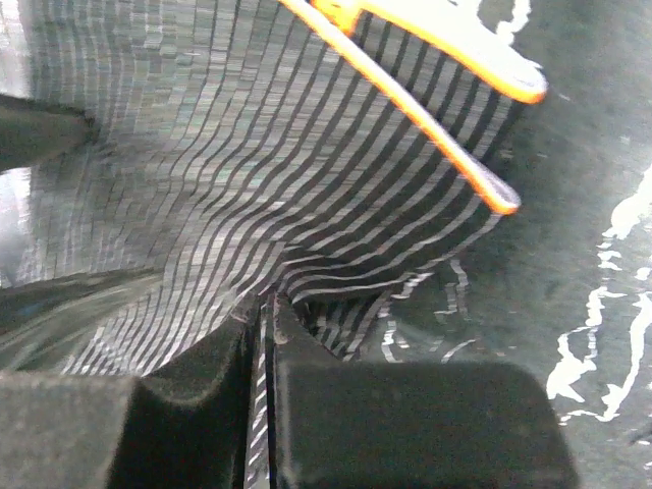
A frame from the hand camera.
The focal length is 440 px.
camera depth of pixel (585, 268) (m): 0.118
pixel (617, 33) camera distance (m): 0.094
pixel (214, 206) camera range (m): 0.156
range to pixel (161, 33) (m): 0.131
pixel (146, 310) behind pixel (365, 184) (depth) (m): 0.080
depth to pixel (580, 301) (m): 0.123
